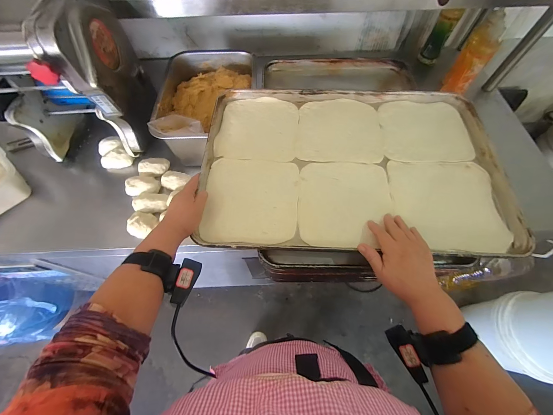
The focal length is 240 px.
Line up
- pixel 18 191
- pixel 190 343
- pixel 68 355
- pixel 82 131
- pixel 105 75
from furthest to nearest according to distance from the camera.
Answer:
1. pixel 190 343
2. pixel 82 131
3. pixel 18 191
4. pixel 105 75
5. pixel 68 355

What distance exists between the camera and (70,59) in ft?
1.53

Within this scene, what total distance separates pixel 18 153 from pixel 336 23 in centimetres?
119.3

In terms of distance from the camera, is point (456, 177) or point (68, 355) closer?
point (68, 355)

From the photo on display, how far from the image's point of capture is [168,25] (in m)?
0.91

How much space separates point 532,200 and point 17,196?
1.52 m

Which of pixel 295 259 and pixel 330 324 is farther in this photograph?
pixel 330 324

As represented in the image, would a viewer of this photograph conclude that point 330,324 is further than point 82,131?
Yes

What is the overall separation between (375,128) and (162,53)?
934 millimetres

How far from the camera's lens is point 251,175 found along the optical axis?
20.03 inches

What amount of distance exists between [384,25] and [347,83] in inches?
17.18

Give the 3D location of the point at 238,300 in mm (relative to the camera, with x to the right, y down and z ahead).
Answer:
(-203, 501, 1290)

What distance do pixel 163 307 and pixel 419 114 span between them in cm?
135.2

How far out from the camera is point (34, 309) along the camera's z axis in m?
0.95

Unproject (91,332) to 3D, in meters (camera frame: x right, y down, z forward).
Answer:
(-0.193, 0.130, 0.252)

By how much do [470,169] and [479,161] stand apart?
4.9 centimetres

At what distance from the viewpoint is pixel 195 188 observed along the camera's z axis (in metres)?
0.46

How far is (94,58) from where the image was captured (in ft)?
1.64

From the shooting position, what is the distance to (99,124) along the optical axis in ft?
2.57

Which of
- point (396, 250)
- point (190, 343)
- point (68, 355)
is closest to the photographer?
point (68, 355)

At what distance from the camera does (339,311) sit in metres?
1.27

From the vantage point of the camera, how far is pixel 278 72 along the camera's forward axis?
0.71 m

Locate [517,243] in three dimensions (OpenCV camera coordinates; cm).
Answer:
(43.0, 6.4, 43.0)
